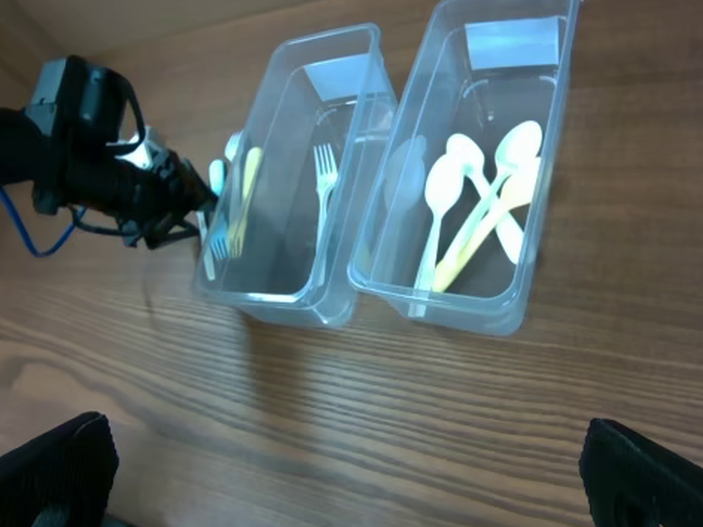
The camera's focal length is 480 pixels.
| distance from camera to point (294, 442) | 44 centimeters. |
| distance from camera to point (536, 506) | 35 centimeters. |
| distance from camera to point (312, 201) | 56 centimeters. |
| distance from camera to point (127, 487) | 49 centimeters. |
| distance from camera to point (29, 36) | 94 centimeters. |
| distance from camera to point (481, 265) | 44 centimeters. |
